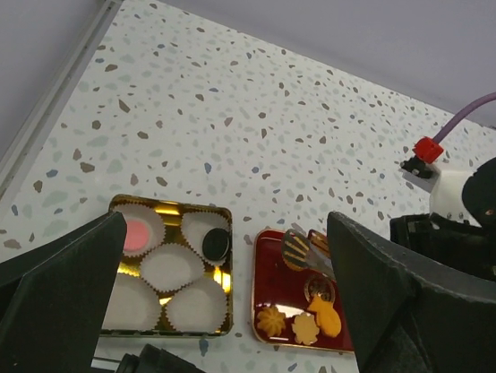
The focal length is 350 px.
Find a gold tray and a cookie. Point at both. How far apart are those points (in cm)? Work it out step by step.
Gold tray: pixel (171, 211), depth ≈ 50.8 cm
Cookie: pixel (270, 318), depth ≈ 49.4 cm
Gap across the image ≈ 20.8 cm
Depth gap = 50.8 - 49.4 = 1.4 cm
Straight-line distance = √(gap across the image² + depth gap²) = √(20.8² + 1.4²) = 20.8 cm
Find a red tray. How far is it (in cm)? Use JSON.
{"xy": [285, 288], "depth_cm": 53.2}
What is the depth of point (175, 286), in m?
0.45
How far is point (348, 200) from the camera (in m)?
0.67
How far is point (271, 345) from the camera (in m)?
0.48
